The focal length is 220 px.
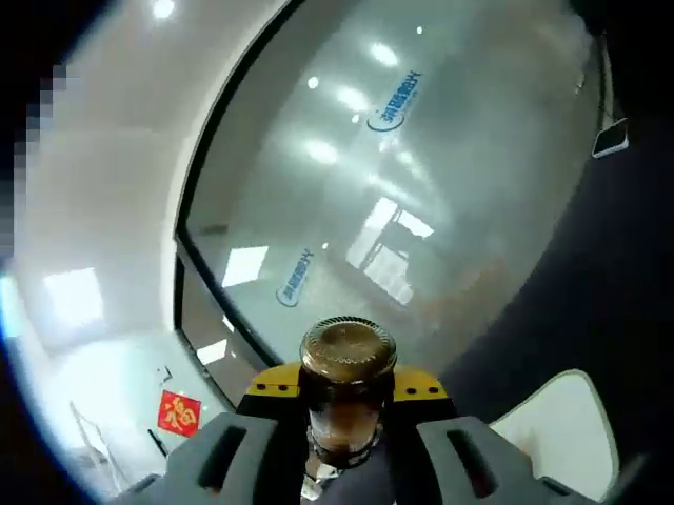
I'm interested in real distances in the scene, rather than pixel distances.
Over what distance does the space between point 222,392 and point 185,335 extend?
2.071 ft

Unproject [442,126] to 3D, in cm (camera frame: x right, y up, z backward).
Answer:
(24.8, 35.1, -48.0)

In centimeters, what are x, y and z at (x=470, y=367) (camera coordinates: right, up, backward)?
(34.6, -31.4, -51.7)

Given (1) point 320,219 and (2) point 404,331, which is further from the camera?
(1) point 320,219

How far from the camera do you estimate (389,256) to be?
1.948 feet

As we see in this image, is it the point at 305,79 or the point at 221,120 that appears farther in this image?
the point at 221,120

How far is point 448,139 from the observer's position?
48.1 cm

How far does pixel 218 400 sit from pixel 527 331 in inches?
74.82

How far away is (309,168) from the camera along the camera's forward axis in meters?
0.68

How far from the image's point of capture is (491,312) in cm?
48.4

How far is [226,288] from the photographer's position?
96.3cm

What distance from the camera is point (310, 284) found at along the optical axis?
0.72 meters

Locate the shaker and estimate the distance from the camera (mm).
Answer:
[348,389], 74 mm

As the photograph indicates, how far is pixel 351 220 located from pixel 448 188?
0.28 metres

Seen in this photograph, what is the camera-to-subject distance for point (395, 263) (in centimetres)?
59.0

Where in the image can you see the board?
[563, 426]

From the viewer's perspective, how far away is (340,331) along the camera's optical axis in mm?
93

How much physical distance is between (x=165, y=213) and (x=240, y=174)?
2.519 ft

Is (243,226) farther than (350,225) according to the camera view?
Yes
